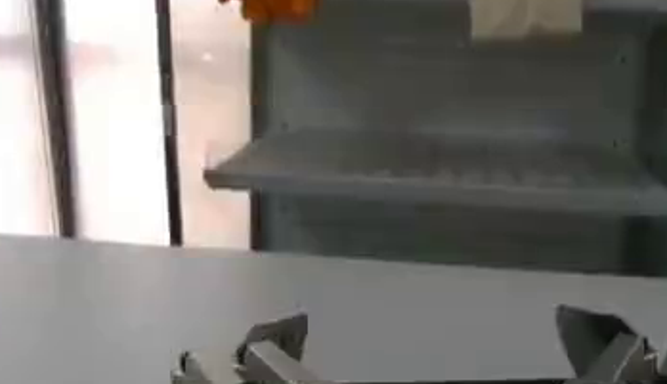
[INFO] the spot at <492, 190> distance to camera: 113.1 centimeters
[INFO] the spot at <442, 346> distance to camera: 47.6 centimeters
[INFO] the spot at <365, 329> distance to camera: 50.5 centimeters
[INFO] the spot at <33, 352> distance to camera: 48.4 centimeters
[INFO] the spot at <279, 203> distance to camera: 160.6 centimeters
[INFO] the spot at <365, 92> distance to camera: 151.7 centimeters
